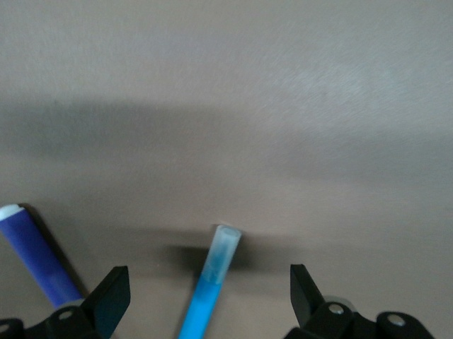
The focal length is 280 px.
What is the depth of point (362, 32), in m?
0.151
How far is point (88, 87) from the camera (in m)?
0.155
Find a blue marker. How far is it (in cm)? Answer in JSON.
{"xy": [209, 283], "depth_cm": 17.1}
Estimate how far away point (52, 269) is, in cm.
17.2
